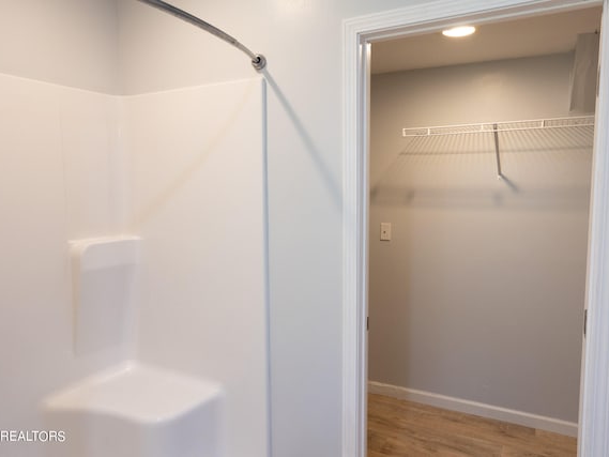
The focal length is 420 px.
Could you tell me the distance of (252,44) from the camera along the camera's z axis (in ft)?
5.64

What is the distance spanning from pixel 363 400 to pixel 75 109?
5.82 feet

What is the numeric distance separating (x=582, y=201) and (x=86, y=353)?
9.22 feet

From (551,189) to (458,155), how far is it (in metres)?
0.59

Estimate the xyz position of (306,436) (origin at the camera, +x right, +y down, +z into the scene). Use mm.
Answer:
(9, 840, 1714)

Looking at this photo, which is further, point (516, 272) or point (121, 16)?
point (516, 272)

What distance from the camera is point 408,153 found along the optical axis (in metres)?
2.94

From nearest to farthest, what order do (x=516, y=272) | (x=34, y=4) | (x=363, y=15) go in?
1. (x=363, y=15)
2. (x=34, y=4)
3. (x=516, y=272)

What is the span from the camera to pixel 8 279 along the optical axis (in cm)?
173

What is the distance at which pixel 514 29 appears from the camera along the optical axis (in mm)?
2092

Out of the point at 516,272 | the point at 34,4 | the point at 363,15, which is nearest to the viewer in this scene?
the point at 363,15

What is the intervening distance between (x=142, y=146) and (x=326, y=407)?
58.0 inches

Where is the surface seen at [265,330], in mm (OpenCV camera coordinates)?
(-161, 425, 1773)

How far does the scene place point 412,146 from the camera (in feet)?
9.59

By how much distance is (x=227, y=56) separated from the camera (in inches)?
70.6

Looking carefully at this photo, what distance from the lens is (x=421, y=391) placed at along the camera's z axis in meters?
3.05

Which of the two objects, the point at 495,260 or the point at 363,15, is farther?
the point at 495,260

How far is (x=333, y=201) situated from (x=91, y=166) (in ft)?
3.97

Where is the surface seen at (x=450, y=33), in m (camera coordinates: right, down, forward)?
(0.75, -1.00, 2.16)

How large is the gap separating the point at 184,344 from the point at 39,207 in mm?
876

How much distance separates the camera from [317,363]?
66.1 inches

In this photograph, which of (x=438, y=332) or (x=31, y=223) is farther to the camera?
(x=438, y=332)

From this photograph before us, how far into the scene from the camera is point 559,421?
8.63ft
